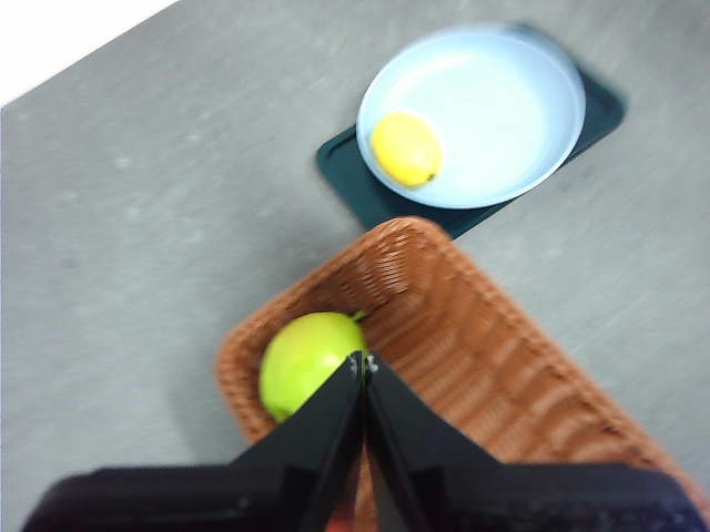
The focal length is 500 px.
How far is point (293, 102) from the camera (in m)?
0.564
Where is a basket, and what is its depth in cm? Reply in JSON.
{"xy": [466, 334], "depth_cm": 39.5}
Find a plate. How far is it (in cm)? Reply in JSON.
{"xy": [500, 110], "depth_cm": 50.9}
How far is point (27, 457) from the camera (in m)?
0.419
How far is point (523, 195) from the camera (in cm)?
46.7
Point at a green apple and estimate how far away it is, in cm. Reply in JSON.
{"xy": [302, 359], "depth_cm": 33.3}
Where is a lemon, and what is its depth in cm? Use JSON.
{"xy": [405, 150], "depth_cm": 44.1}
